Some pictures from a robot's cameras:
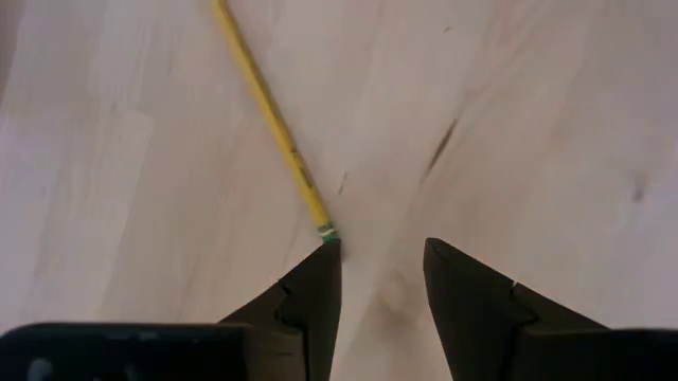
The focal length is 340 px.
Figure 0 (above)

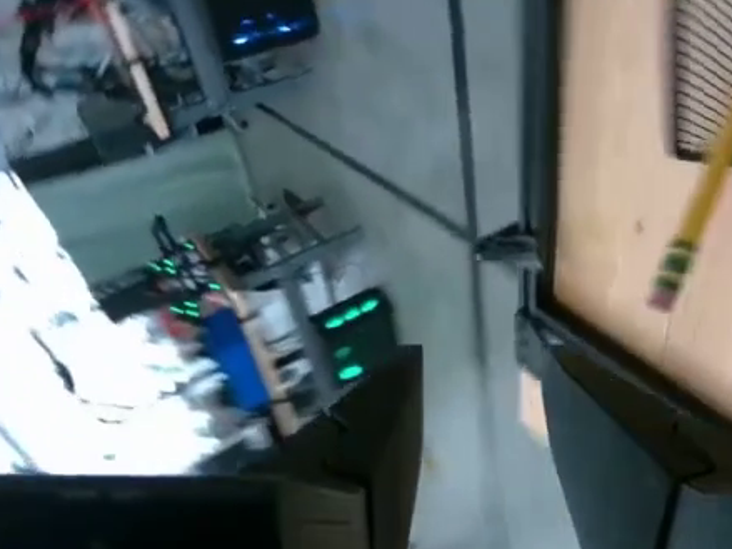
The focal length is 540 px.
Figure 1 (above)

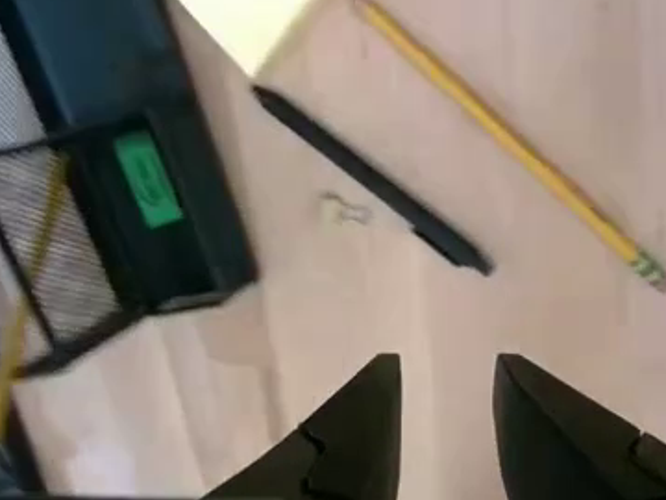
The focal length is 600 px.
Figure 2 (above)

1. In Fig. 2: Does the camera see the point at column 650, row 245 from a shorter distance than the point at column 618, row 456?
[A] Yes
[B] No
B
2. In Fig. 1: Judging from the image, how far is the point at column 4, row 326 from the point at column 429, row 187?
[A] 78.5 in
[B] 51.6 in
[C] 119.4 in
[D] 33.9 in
C
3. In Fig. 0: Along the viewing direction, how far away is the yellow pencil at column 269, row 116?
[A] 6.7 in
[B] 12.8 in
A
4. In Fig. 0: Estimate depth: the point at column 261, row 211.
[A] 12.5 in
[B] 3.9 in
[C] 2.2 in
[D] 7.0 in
D
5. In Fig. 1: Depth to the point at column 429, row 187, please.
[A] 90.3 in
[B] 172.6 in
A
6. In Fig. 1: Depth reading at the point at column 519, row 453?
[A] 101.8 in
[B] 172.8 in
A
